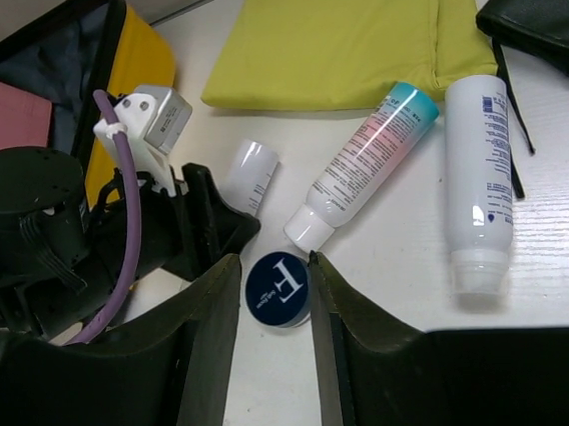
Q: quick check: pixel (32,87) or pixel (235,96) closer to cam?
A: pixel (235,96)
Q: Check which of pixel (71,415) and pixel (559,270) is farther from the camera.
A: pixel (559,270)
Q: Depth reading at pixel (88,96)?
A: 415 millimetres
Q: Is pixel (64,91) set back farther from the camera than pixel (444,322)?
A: yes
